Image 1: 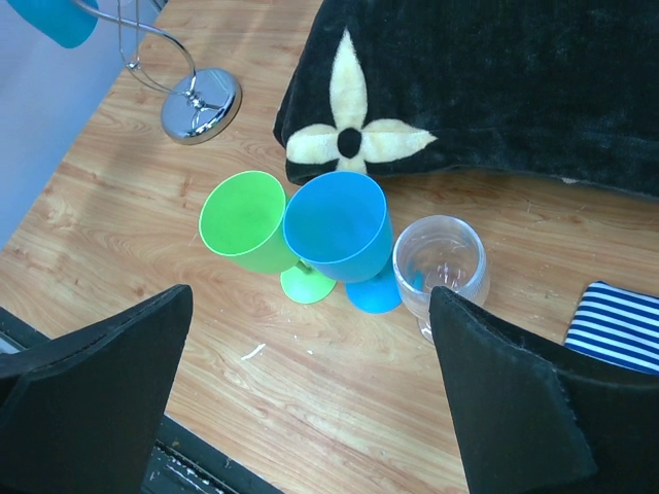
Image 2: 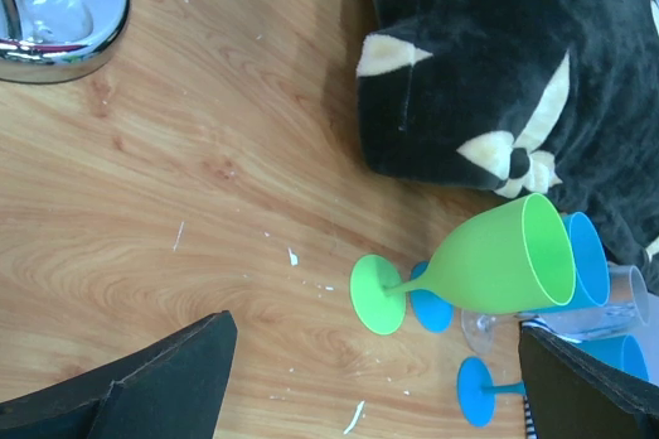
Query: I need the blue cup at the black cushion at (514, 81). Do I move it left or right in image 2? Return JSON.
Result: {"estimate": "left"}
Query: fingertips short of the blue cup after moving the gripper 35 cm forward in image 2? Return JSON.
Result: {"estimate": false}
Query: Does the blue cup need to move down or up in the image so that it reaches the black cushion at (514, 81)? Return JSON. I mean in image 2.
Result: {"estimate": "up"}
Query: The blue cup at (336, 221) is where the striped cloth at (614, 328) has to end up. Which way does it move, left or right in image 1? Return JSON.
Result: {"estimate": "left"}
